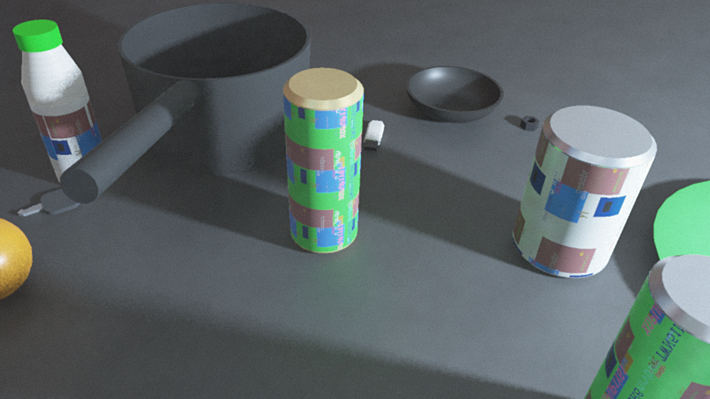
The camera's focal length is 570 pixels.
Do you think the key at pixel (51, 204) or the USB stick at pixel (373, 135) is closer to the camera? -> key
How far from the camera would you say pixel (694, 359) is? Use centimeters. -> 23.3
Give me the range from the camera to the can at pixel (581, 189). Use centimeters. -> 37.3
Tell me how far into the scene pixel (666, 245) sits, measured from the camera. Use centimeters. -> 43.7
Say the depth of pixel (210, 95). Use centimeters. -> 46.1
